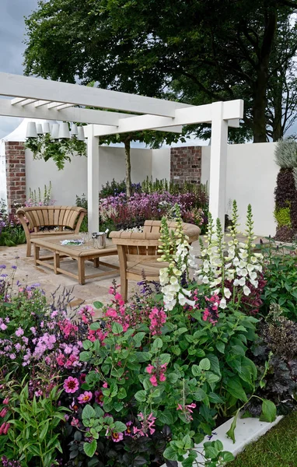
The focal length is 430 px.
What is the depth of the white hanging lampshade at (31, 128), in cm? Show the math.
Edge pixels: (31, 121), (31, 137)
Actual span: about 23.1 cm
Span in pixels = 137 - 121 = 16 px
Depth = focal length * actual span / span in pixels = 430 * 23.1 / 16 = 620.8 cm
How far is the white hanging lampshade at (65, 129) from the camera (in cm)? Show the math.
Edge pixels: (64, 122), (64, 138)
Actual span: about 23.1 cm
Span in pixels = 138 - 122 = 16 px
Depth = focal length * actual span / span in pixels = 430 * 23.1 / 16 = 620.8 cm
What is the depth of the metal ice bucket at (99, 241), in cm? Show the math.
Edge pixels: (99, 231), (99, 249)
Actual span: about 21.6 cm
Span in pixels = 249 - 231 = 18 px
Depth = focal length * actual span / span in pixels = 430 * 21.6 / 18 = 516.0 cm
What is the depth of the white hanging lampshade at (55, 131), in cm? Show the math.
Edge pixels: (55, 122), (54, 139)
Actual span: about 23.7 cm
Span in pixels = sqrt((55 - 54)^2 + (139 - 122)^2) = 17 px
Depth = focal length * actual span / span in pixels = 430 * 23.7 / 17 = 599.5 cm
